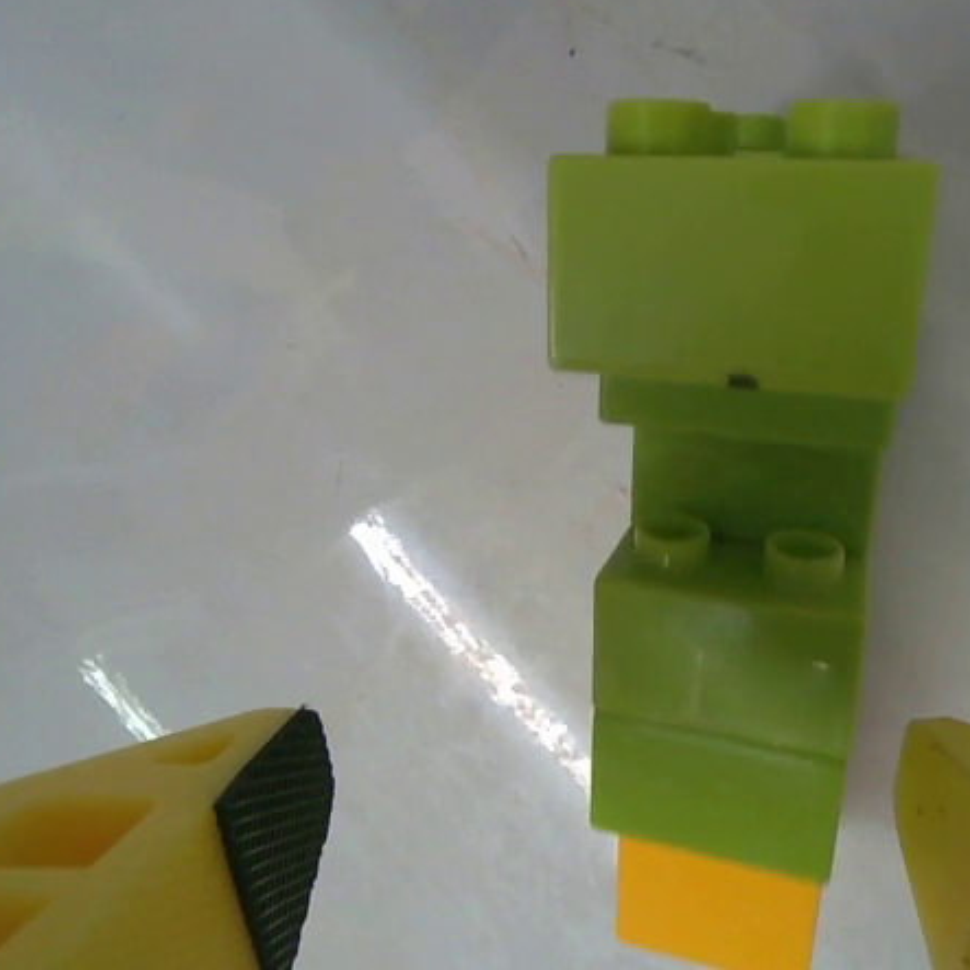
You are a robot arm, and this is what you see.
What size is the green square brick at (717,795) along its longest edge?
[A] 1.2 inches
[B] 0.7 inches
A
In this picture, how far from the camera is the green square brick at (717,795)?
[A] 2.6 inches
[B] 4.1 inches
B
